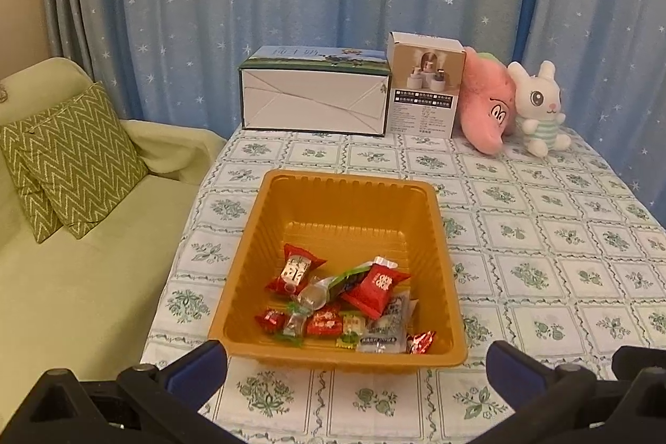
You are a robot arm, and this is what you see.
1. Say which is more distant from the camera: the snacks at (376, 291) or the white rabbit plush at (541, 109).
white rabbit plush
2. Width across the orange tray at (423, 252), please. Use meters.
0.217
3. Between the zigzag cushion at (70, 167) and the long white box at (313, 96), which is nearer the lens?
long white box
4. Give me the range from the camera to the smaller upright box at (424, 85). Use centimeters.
68.7
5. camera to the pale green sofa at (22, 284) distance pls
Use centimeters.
78.1
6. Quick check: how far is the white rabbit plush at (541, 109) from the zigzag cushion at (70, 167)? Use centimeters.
120.7
